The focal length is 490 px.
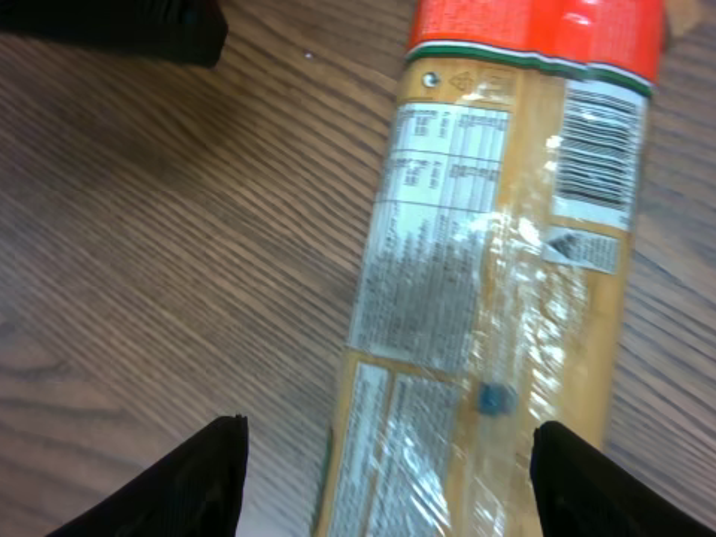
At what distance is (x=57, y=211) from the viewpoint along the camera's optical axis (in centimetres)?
21.2

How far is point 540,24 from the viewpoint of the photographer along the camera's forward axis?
147 millimetres

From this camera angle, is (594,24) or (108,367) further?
(108,367)

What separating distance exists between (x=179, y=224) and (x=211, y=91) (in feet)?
0.186

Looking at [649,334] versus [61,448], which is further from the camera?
[61,448]

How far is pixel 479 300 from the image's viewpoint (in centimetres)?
13.9

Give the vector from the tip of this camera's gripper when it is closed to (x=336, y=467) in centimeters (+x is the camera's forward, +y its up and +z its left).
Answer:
(5.1, -2.5, 1.3)

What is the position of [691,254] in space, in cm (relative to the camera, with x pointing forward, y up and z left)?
(15.8, 0.5, -11.5)

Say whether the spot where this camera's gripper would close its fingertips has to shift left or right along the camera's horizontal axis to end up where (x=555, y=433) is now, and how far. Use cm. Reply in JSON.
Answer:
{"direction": "right", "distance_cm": 2.8}

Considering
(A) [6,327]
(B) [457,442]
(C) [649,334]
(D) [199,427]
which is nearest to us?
(B) [457,442]

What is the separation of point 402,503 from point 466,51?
13.7cm

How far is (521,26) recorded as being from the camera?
148 mm

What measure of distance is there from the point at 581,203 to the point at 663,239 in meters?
0.045

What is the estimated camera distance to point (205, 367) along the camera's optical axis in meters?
0.189

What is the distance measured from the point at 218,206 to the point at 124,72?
77 mm

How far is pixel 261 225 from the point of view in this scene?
192 millimetres

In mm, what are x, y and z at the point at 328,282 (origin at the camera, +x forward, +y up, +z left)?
(183, -5, 11)

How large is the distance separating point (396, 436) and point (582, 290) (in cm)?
6.9

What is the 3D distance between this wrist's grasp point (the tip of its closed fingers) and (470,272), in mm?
63

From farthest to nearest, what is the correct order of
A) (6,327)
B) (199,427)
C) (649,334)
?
(6,327), (199,427), (649,334)

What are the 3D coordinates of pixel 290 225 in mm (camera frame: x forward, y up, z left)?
(189, 16, 26)

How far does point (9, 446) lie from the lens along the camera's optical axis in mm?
202

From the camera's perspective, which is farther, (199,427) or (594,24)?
(199,427)

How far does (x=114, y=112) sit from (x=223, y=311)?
10.0 cm

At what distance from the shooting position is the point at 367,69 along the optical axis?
191 millimetres

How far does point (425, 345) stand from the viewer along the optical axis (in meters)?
0.140

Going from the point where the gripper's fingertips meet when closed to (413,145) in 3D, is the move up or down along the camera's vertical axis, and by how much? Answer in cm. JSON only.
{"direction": "up", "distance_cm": 7.3}
